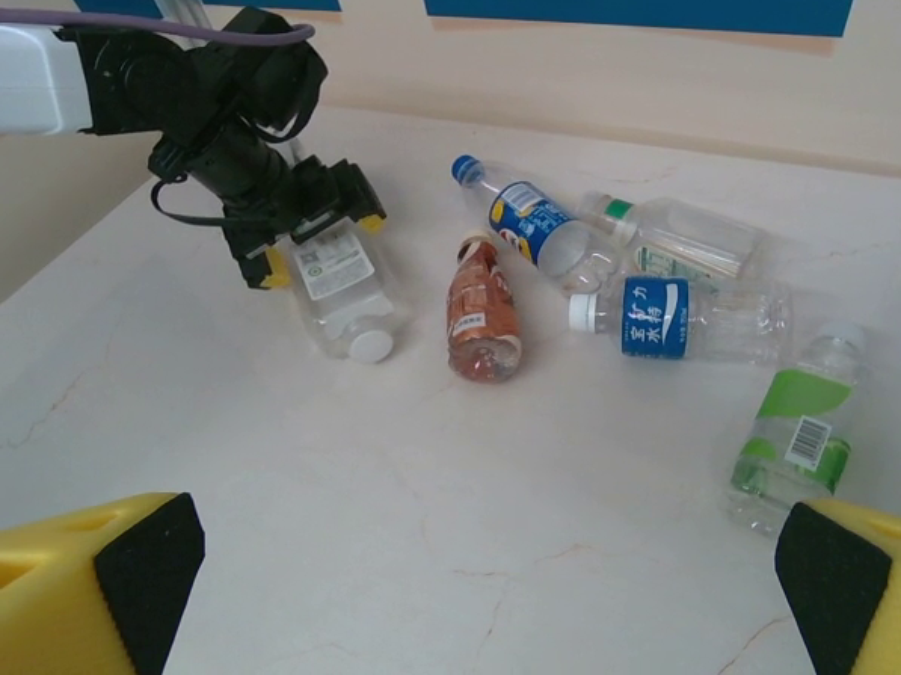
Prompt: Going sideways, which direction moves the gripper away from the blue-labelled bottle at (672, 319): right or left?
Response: Left.

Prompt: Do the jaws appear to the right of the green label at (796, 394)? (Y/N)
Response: N.

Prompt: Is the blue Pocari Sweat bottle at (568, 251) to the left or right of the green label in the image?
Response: Left.

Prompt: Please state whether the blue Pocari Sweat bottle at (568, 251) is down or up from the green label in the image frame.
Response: Up.

